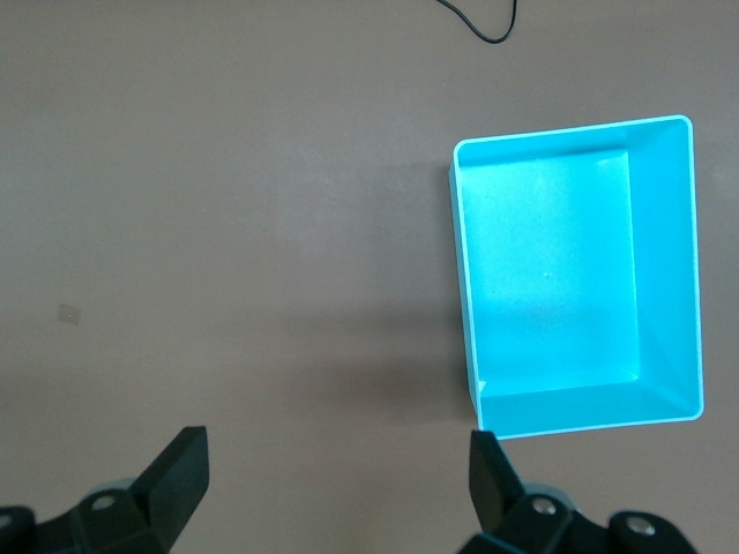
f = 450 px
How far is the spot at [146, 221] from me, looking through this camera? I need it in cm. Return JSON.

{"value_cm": 57}

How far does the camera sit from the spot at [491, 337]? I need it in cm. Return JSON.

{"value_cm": 57}

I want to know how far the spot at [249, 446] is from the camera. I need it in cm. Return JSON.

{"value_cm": 59}

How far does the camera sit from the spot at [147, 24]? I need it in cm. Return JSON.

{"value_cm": 54}

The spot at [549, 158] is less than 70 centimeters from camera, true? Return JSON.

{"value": true}

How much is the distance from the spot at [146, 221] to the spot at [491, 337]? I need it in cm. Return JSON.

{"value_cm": 46}

